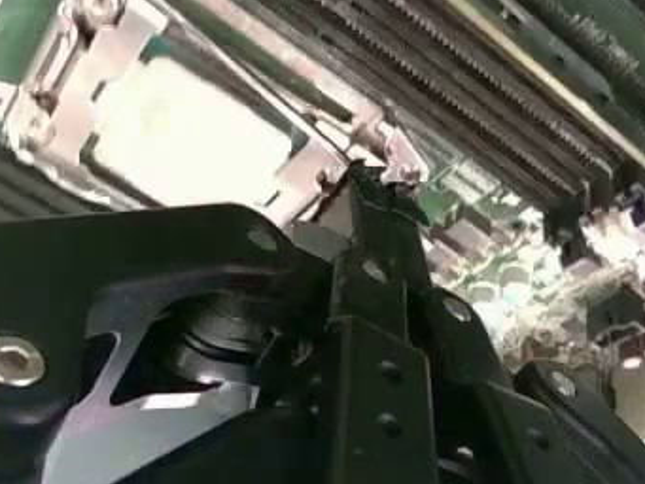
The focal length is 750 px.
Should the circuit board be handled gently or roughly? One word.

Gently

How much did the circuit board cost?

I can't tell the circuit board's price from a photo.

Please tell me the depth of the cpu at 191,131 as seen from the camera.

approx. 18.0 centimeters

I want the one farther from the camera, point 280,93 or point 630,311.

point 630,311

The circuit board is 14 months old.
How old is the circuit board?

14 months old

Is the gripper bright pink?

No, the gripper is black.

